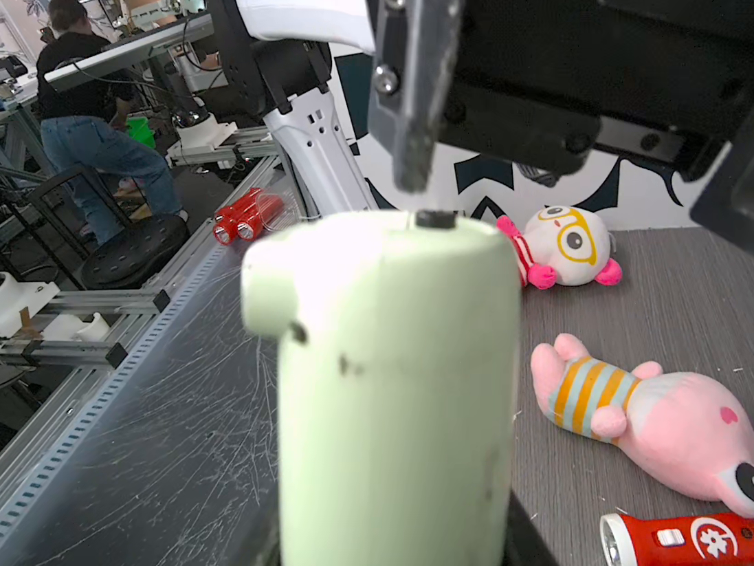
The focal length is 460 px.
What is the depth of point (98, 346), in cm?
74.9
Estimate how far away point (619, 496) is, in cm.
43.2
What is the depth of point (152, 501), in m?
0.540
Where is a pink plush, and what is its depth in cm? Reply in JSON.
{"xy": [675, 421], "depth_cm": 38.7}
